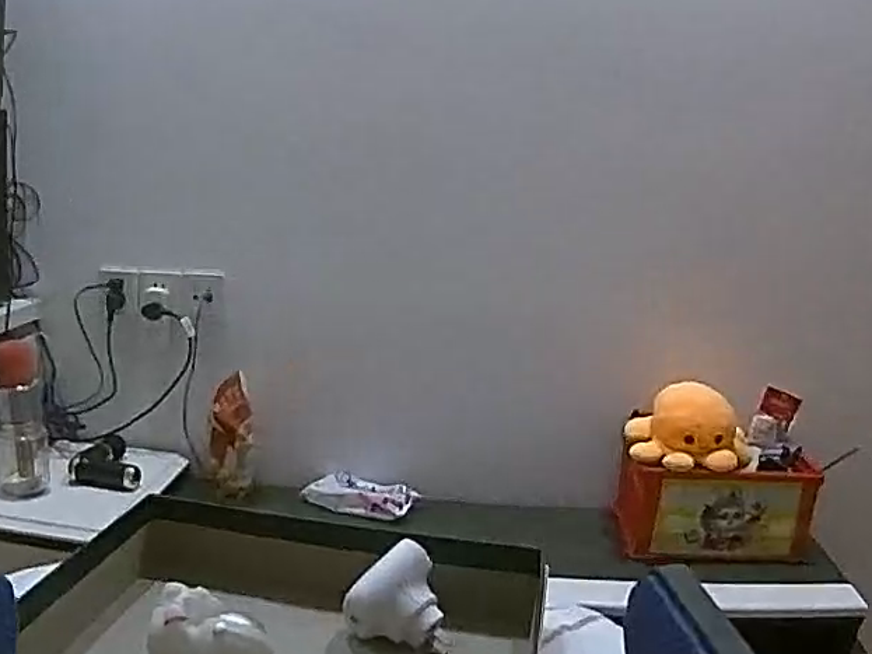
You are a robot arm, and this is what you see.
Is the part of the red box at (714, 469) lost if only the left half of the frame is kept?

yes

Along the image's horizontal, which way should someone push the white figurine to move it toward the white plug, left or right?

right

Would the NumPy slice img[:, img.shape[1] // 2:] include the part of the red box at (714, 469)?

yes

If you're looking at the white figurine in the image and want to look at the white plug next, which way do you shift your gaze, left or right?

right

